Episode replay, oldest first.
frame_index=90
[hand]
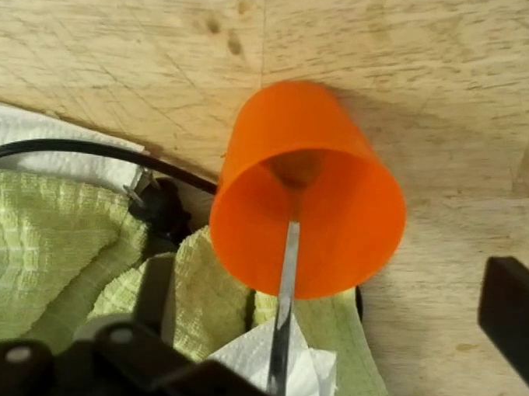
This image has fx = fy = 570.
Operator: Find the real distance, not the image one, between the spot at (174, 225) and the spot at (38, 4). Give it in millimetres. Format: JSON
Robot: {"estimate_mm": 123}
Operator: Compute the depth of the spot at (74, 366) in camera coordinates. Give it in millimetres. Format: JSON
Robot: {"estimate_mm": 109}
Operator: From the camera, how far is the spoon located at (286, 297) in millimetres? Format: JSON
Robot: {"estimate_mm": 215}
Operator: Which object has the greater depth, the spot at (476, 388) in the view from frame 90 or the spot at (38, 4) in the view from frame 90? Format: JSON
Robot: {"estimate": "spot at (476, 388) in the view from frame 90"}
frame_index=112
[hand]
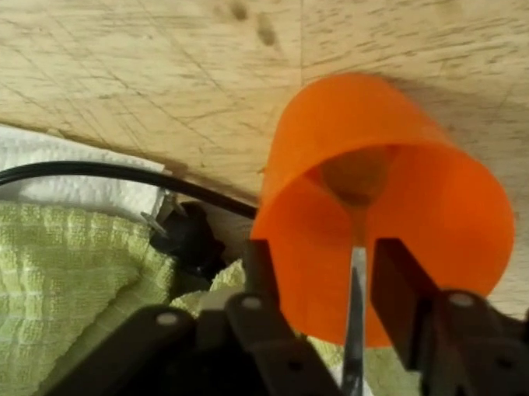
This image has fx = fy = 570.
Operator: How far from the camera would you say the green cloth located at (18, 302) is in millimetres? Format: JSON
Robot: {"estimate_mm": 222}
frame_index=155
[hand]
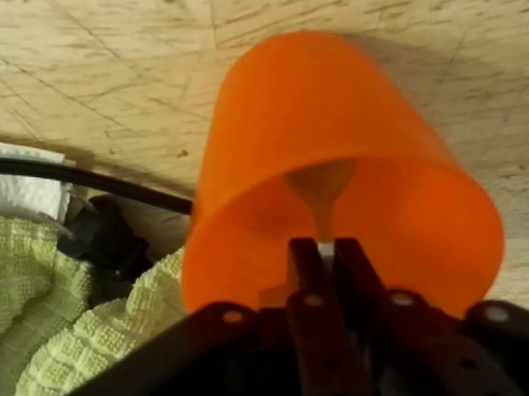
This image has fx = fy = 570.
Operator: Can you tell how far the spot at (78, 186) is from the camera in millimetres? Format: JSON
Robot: {"estimate_mm": 207}
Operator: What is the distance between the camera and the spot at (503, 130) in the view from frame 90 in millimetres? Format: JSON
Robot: {"estimate_mm": 294}
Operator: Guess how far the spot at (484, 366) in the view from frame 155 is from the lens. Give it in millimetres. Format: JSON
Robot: {"estimate_mm": 99}
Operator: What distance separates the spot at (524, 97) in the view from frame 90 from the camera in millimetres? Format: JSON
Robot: {"estimate_mm": 285}
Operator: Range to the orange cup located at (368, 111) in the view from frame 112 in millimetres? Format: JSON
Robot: {"estimate_mm": 172}
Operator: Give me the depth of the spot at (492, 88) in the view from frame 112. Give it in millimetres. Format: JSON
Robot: {"estimate_mm": 227}
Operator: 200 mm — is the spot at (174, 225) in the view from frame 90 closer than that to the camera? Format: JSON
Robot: {"estimate": false}
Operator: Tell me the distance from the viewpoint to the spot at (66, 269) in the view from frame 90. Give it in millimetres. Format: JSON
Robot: {"estimate_mm": 274}
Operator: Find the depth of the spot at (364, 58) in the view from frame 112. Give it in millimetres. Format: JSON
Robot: {"estimate_mm": 220}
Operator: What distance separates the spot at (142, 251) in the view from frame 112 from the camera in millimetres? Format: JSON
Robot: {"estimate_mm": 248}
